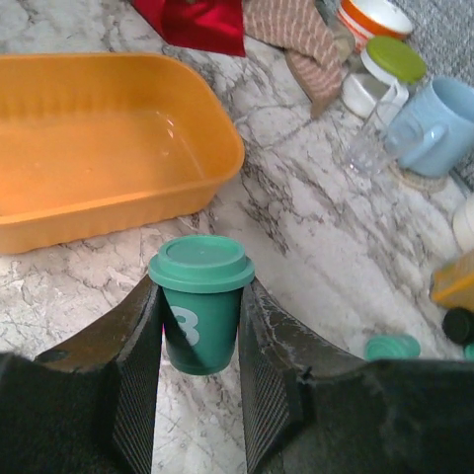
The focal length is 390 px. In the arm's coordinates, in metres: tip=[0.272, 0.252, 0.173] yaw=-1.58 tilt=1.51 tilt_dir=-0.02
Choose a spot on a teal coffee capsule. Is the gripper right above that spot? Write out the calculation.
Teal coffee capsule: at (200, 307)
Spot straight below the gripper: (192, 286)
Error right in the picture ≈ -0.002 m
Error up in the picture ≈ -0.018 m
Picture right, in the arm's axes = (cos(yaw), sin(yaw)) = (cos(-1.58), sin(-1.58)) = (-0.009, -1.000)
Picture up, in the arm's axes = (-sin(yaw), cos(yaw)) = (1.000, -0.009)
Move = error right · picture right + error up · picture up = -0.002 · (-0.009, -1.000) + (-0.018) · (1.000, -0.009) = (-0.018, 0.002) m
New position = tip + move = (0.272, 0.252) + (-0.018, 0.002) = (0.254, 0.254) m
Length of the move = √((-0.018)² + 0.002²) = 0.018 m
Lined up (within 0.02 m)? 0.018 < 0.02, so yes
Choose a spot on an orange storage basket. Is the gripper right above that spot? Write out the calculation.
Orange storage basket: at (77, 231)
Spot straight below the gripper: (192, 286)
Error right in the picture ≈ -0.059 m
Error up in the picture ≈ 0.104 m
Picture right, in the arm's axes = (cos(yaw), sin(yaw)) = (cos(-1.58), sin(-1.58)) = (-0.009, -1.000)
Picture up, in the arm's axes = (-sin(yaw), cos(yaw)) = (1.000, -0.009)
Move = error right · picture right + error up · picture up = -0.059 · (-0.009, -1.000) + 0.104 · (1.000, -0.009) = (0.105, 0.058) m
New position = tip + move = (0.272, 0.252) + (0.105, 0.058) = (0.377, 0.310) m
Length of the move = √(0.105² + 0.058²) = 0.120 m
Lined up (within 0.02 m)? 0.120 ≥ 0.02, so no
